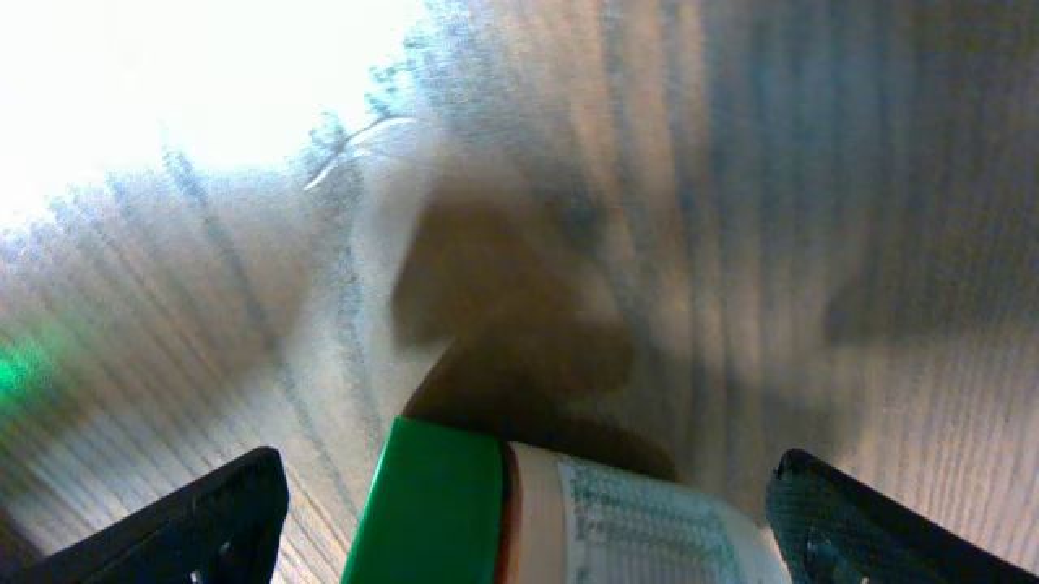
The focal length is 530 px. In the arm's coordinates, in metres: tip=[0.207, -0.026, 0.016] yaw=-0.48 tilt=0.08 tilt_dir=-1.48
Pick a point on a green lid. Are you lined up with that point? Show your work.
Green lid: pixel (431, 519)
Where the gripper would land: (518, 479)
Offset right in the image ≈ -0.015 m
Offset up in the image ≈ -0.004 m
Image right, in the arm's axes = (cos(yaw), sin(yaw)) = (cos(-0.48), sin(-0.48)) = (0.887, -0.462)
Image up, in the arm's axes = (-sin(yaw), cos(yaw)) = (0.462, 0.887)
Move = offset right · image right + offset up · image up = -0.015 · (0.887, -0.462) + (-0.004) · (0.462, 0.887) = (-0.015, 0.003) m
New position = tip + move = (0.207, -0.026) + (-0.015, 0.003) = (0.192, -0.023) m
Length of the move = √((-0.015)² + 0.003²) = 0.015 m
Lined up (within 0.02 m)? 0.015 < 0.02, so yes
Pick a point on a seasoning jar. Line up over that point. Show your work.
Seasoning jar: pixel (492, 511)
Where the gripper would land: (518, 479)
Offset right in the image ≈ -0.004 m
Offset up in the image ≈ -0.005 m
Image right, in the arm's axes = (cos(yaw), sin(yaw)) = (cos(-0.48), sin(-0.48)) = (0.887, -0.462)
Image up, in the arm's axes = (-sin(yaw), cos(yaw)) = (0.462, 0.887)
Move = offset right · image right + offset up · image up = -0.004 · (0.887, -0.462) + (-0.005) · (0.462, 0.887) = (-0.006, -0.003) m
New position = tip + move = (0.207, -0.026) + (-0.006, -0.003) = (0.201, -0.029) m
Length of the move = √((-0.006)² + (-0.003)²) = 0.007 m
Lined up already (within 0.02 m)? 0.007 < 0.02, so yes
